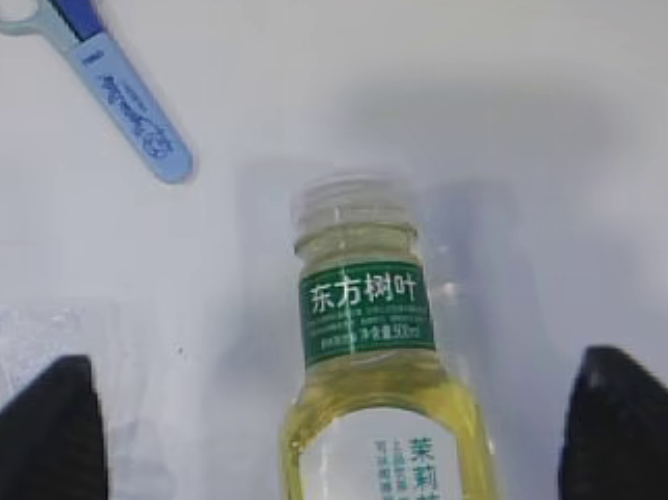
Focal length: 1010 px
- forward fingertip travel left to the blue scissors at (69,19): 0.288 m
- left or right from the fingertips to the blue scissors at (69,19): Left
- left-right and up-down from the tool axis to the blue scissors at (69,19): Left by 0.095 m, down by 0.039 m
